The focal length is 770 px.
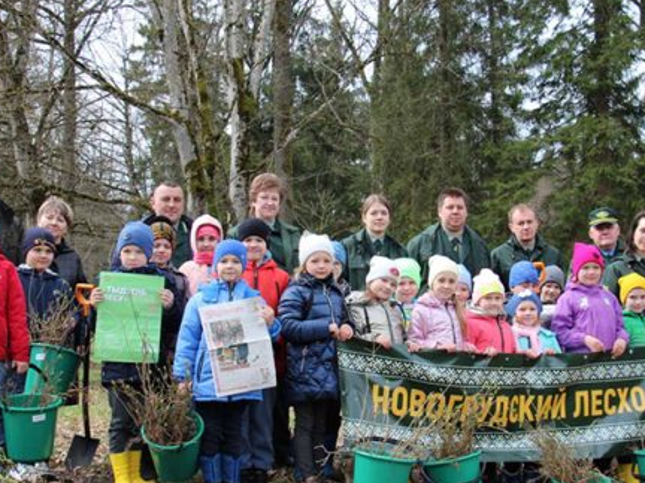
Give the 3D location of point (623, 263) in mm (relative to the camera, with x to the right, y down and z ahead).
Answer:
(2579, 185, 6488)

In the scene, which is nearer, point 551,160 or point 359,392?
point 359,392

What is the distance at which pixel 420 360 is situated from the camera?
5.39m

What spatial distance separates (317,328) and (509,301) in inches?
75.2

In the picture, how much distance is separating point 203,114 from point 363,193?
12574 mm

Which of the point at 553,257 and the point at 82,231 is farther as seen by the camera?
the point at 82,231

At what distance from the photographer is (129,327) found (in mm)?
5229

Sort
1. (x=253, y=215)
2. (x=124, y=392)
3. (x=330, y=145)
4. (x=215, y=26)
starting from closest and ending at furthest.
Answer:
(x=124, y=392)
(x=253, y=215)
(x=215, y=26)
(x=330, y=145)

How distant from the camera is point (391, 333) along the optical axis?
5559 mm

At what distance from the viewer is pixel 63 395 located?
541 centimetres

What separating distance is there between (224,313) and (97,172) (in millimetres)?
10464

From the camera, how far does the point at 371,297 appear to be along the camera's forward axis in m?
5.60

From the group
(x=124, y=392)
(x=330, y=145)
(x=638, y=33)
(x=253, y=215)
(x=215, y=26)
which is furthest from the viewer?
(x=330, y=145)

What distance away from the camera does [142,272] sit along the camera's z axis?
541cm

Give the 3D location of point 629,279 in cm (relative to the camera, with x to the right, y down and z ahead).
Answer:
(252, 31, 620)

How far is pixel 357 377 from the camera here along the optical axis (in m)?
5.28

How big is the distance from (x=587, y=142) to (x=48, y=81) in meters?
12.6

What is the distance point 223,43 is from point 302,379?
20.4 ft

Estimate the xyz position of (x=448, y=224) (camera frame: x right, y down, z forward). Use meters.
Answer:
(1.14, -0.15, 6.88)

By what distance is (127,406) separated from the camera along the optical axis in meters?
5.16

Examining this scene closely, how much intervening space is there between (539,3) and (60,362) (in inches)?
719

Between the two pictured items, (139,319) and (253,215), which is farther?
(253,215)

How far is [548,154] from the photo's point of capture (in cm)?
2001
